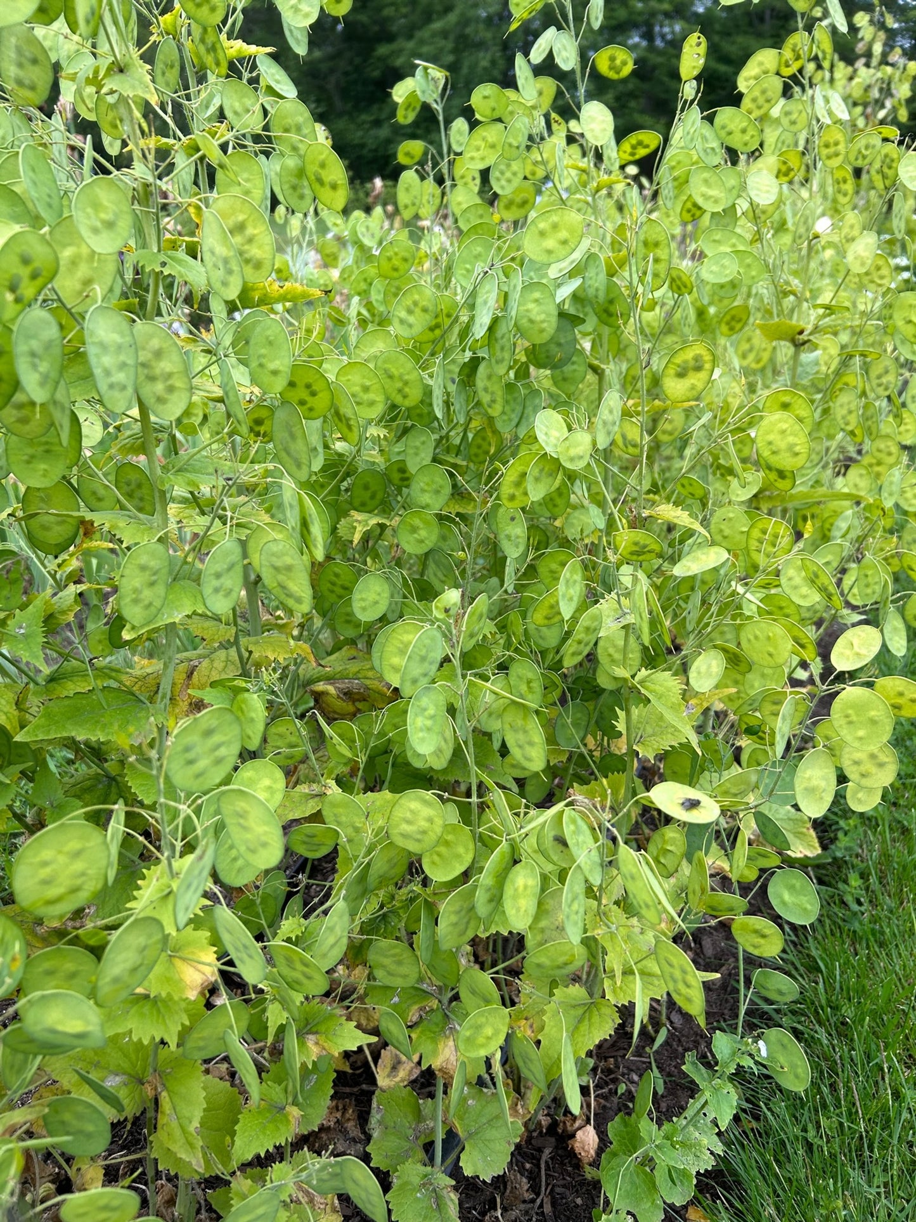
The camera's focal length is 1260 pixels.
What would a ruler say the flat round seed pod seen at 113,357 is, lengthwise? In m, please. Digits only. 0.044
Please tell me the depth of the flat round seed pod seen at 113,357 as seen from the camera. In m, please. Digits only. 0.509
